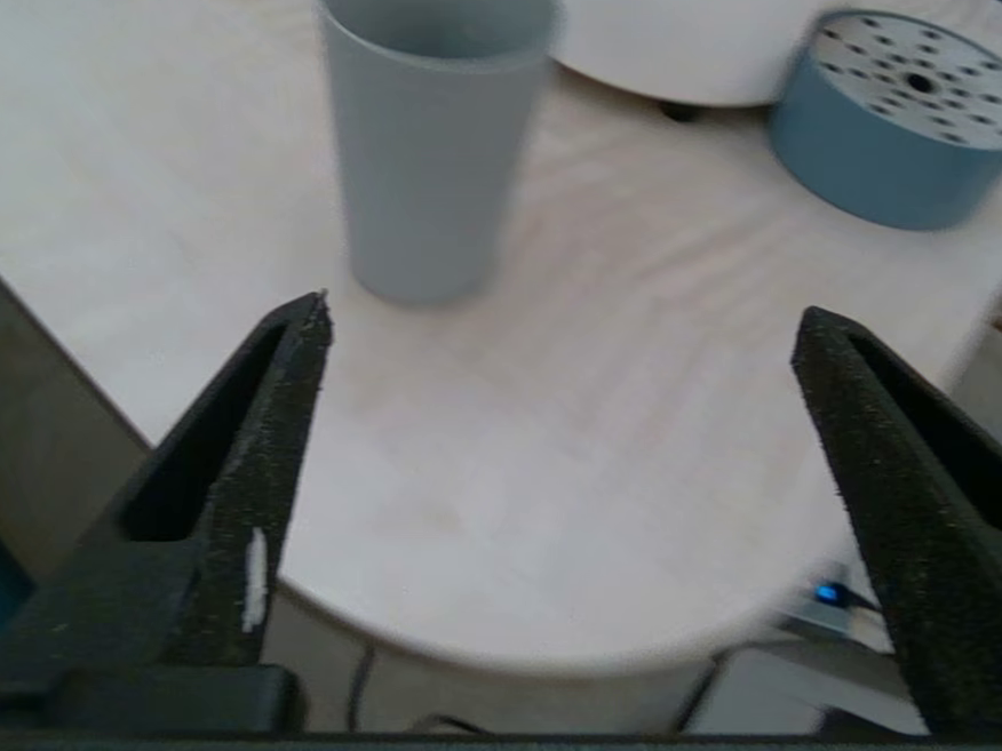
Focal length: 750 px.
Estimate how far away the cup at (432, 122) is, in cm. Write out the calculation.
True size ≈ 6.6 cm
Endpoints: (332, 122), (530, 122)
Apparent size = 530 − 332 = 198 px
Distance from the camera = focal length × true size / apparent size = 750 × 6.6 / 198 = 25.0 cm
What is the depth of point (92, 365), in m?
0.272
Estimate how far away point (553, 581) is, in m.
0.241
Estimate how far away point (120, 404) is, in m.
0.264
